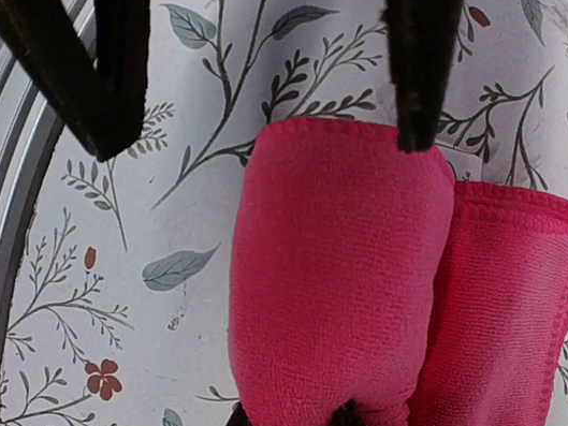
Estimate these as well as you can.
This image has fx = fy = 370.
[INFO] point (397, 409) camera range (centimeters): 8
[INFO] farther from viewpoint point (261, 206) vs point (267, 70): point (267, 70)
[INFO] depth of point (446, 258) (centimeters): 11
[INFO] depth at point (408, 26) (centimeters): 4
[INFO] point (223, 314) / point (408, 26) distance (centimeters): 11
